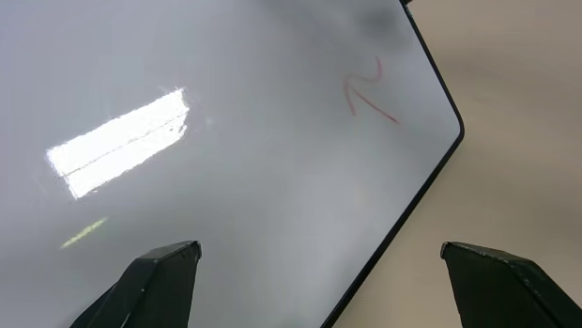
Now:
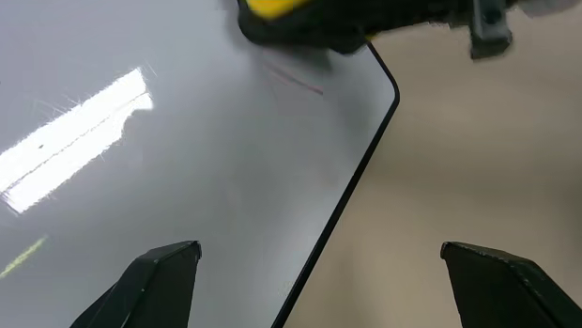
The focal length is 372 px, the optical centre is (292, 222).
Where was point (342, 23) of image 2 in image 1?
moved
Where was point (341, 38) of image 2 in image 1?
moved
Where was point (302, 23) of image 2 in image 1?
moved
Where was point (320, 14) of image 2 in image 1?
moved
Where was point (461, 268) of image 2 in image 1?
on the gripper
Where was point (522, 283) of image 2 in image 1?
on the gripper
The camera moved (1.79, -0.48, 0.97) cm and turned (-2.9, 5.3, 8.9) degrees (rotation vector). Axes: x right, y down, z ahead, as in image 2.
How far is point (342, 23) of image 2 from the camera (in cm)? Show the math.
Match in image 1: it moved, so can't triangulate
Estimated depth ≈ 15.4 cm
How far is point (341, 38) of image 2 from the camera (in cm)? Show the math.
Match in image 1: it moved, so can't triangulate
Estimated depth ≈ 16.2 cm
